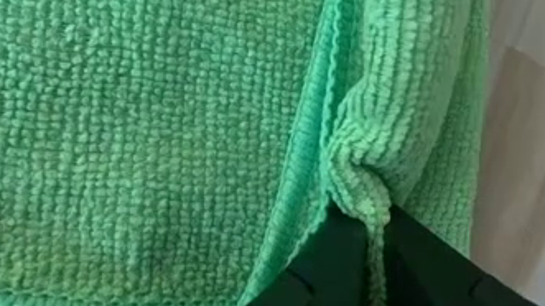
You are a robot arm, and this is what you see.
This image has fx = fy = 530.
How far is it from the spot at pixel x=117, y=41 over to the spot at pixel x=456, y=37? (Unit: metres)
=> 0.063 m
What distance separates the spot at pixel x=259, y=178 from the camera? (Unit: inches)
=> 4.2 in
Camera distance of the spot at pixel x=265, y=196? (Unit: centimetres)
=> 10.6 cm
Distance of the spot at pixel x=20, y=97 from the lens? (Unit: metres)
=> 0.097 m
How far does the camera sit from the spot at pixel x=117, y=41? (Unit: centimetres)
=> 9.9 cm
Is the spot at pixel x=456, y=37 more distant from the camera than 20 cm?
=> No
